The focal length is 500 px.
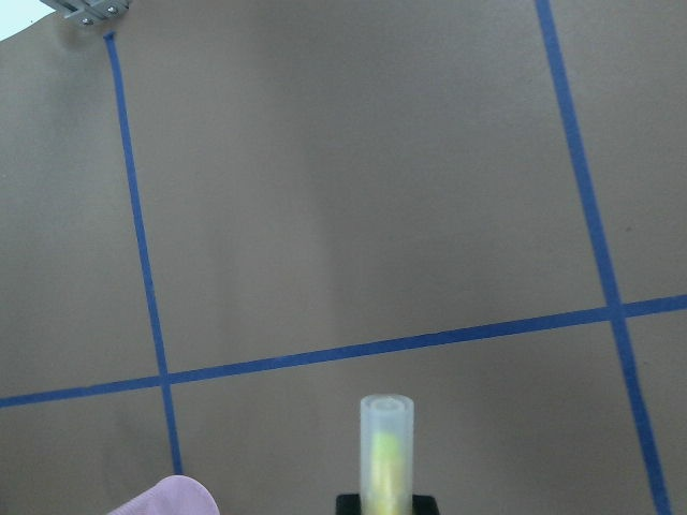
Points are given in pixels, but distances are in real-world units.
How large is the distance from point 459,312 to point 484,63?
0.648 ft

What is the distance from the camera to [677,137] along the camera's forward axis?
0.35 m

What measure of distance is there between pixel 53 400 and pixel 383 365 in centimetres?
36.1

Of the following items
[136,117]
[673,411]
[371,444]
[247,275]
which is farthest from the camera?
[136,117]

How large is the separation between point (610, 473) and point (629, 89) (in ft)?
0.91

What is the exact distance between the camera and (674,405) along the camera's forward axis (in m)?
0.34

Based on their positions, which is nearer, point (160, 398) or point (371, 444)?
point (371, 444)

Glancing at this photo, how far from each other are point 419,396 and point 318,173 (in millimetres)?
206

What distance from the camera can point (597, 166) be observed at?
1.190 ft

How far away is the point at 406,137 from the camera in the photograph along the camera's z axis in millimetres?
408

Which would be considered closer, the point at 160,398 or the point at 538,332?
the point at 538,332

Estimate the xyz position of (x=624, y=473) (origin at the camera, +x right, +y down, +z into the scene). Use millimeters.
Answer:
(200, 156, 351)

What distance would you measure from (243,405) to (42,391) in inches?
9.50

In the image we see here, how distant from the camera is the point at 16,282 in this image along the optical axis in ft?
1.77

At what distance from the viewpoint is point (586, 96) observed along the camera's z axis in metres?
0.37

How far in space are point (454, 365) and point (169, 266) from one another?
28.1 centimetres

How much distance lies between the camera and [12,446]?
1.754ft

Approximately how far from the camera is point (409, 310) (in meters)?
0.40

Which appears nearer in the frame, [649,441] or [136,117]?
[649,441]

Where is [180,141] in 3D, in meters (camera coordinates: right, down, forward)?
(-0.157, -0.111, 0.477)

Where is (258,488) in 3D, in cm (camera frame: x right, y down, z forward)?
(-7.6, 20.8, 44.0)

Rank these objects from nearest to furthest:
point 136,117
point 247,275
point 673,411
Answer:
point 673,411
point 247,275
point 136,117

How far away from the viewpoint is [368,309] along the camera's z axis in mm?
414
